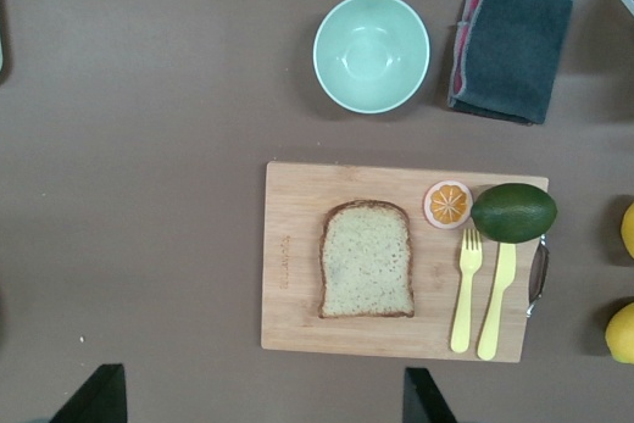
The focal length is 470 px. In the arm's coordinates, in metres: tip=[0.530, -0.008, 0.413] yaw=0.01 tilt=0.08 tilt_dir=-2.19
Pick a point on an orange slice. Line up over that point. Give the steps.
Orange slice: at (448, 199)
Where the gripper would land: (303, 197)
Offset right in the picture ≈ 0.169 m
Offset up in the picture ≈ -0.002 m
Picture right, in the arm's axes = (cos(yaw), sin(yaw)) = (cos(0.01), sin(0.01)) = (1.000, 0.010)
Picture up, in the arm's axes = (-sin(yaw), cos(yaw)) = (-0.010, 1.000)
Move = offset right * picture right + offset up * picture up = 0.169 * (1.000, 0.010) + (-0.002) * (-0.010, 1.000) = (0.169, 0.000) m
New position = tip + move = (0.530, -0.008) + (0.169, 0.000) = (0.699, -0.008) m
Length of the move = sqrt(0.169^2 + 0.000^2) = 0.169 m
Already lined up (within 0.02 m)? 0.169 >= 0.02, so no
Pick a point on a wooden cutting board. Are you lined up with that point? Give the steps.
Wooden cutting board: at (301, 191)
Where the gripper would land: (303, 197)
Offset right in the picture ≈ -0.002 m
Offset up in the picture ≈ 0.006 m
Picture right, in the arm's axes = (cos(yaw), sin(yaw)) = (cos(0.01), sin(0.01)) = (1.000, 0.010)
Picture up, in the arm's axes = (-sin(yaw), cos(yaw)) = (-0.010, 1.000)
Move = offset right * picture right + offset up * picture up = -0.002 * (1.000, 0.010) + 0.006 * (-0.010, 1.000) = (-0.002, 0.006) m
New position = tip + move = (0.530, -0.008) + (-0.002, 0.006) = (0.528, -0.002) m
Length of the move = sqrt((-0.002)^2 + 0.006^2) = 0.006 m
Lined up (within 0.02 m)? 0.006 < 0.02, so yes
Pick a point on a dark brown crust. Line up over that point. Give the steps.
Dark brown crust: at (361, 204)
Where the gripper would land: (303, 197)
Offset right in the picture ≈ 0.068 m
Offset up in the picture ≈ -0.007 m
Picture right, in the arm's axes = (cos(yaw), sin(yaw)) = (cos(0.01), sin(0.01)) = (1.000, 0.010)
Picture up, in the arm's axes = (-sin(yaw), cos(yaw)) = (-0.010, 1.000)
Move = offset right * picture right + offset up * picture up = 0.068 * (1.000, 0.010) + (-0.007) * (-0.010, 1.000) = (0.068, -0.006) m
New position = tip + move = (0.530, -0.008) + (0.068, -0.006) = (0.598, -0.014) m
Length of the move = sqrt(0.068^2 + (-0.006)^2) = 0.068 m
Already lined up (within 0.02 m)? 0.068 >= 0.02, so no
